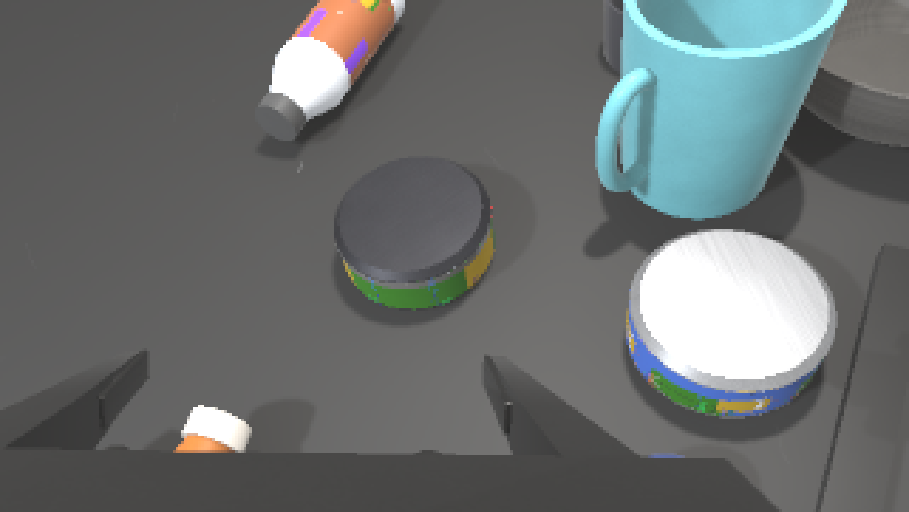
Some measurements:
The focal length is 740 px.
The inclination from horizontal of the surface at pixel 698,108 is 87 deg.
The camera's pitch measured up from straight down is 36 deg.
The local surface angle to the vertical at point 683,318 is 90 deg.
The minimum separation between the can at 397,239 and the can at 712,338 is 76 mm.
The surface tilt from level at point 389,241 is 0 deg.
